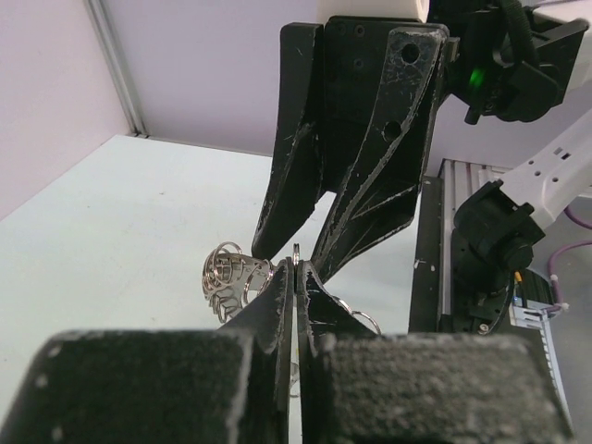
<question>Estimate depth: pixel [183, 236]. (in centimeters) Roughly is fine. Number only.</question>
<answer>59</answer>
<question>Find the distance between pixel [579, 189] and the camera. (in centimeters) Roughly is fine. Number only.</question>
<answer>38</answer>
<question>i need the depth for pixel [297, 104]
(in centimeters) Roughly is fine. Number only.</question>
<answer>19</answer>
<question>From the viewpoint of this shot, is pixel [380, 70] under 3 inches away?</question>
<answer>No</answer>
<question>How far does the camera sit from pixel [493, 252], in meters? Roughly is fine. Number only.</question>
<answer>0.41</answer>
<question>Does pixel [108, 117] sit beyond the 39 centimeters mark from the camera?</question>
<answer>Yes</answer>
